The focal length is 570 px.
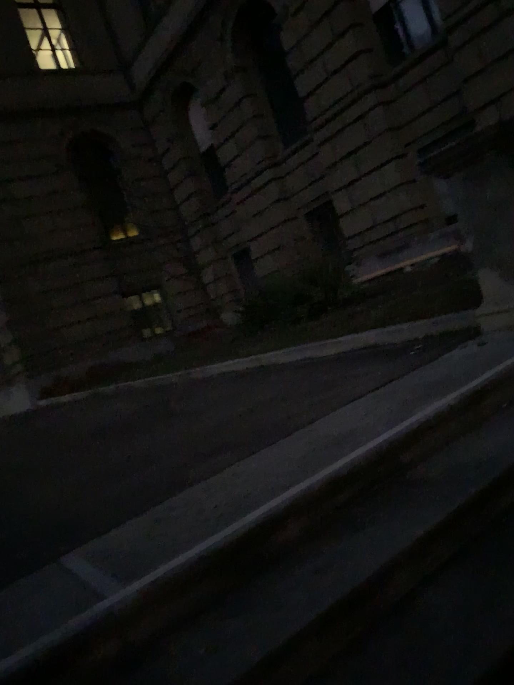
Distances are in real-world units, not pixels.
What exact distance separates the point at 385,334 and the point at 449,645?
3.09m

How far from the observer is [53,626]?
145 centimetres

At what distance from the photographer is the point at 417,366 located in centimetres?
309

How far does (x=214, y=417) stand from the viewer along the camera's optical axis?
3867mm

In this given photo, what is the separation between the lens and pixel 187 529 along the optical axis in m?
1.81

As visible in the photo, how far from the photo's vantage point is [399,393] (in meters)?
2.61

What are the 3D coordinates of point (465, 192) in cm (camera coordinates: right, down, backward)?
(117, -79, -315)

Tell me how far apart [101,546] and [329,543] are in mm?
791

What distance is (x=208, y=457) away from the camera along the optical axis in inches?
108

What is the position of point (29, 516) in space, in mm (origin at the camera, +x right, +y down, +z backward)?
(-1136, 911, -2850)

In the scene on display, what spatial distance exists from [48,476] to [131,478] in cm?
130

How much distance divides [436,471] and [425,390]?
60cm

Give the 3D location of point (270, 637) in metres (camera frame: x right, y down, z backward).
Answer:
(0.03, 0.71, -1.33)

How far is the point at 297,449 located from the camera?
229 centimetres

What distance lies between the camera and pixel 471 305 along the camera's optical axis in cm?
387

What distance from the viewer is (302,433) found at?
249 centimetres
